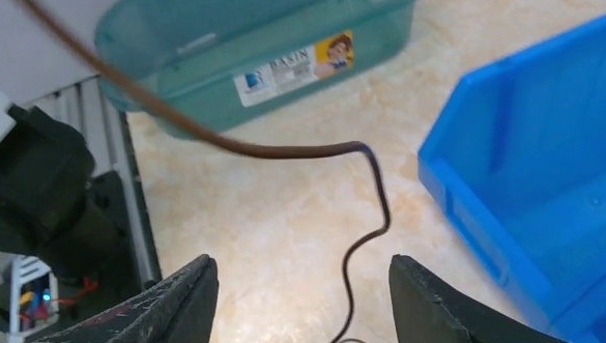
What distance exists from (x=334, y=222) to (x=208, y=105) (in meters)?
0.17

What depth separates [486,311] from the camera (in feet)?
0.30

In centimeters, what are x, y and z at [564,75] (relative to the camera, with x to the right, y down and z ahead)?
(19.1, -7.0, 32.4)

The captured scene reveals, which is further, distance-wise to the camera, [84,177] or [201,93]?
[201,93]

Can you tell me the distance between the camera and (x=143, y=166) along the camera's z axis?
48.7cm

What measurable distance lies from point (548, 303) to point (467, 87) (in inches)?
5.70

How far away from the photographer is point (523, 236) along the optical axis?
0.33 m

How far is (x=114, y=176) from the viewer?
47.3cm

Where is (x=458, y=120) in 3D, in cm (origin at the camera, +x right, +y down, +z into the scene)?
(11.0, -3.6, 31.6)

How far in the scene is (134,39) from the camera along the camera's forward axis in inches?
22.40

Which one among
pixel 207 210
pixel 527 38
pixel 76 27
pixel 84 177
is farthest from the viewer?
pixel 76 27

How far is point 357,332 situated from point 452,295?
9.14 inches

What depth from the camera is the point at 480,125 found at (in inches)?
12.89

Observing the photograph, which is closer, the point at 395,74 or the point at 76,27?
the point at 395,74

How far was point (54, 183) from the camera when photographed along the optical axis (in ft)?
1.04

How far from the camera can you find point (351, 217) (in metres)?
0.38

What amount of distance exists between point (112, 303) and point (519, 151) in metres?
0.36

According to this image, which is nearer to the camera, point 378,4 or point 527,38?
point 378,4

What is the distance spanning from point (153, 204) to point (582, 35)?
390 mm

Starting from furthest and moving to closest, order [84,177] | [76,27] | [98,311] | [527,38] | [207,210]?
[76,27], [527,38], [207,210], [98,311], [84,177]

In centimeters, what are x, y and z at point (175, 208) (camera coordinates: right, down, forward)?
(-12.3, 3.7, 43.7)

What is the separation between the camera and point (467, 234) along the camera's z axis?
0.32 m

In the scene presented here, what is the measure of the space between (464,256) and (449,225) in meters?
0.03
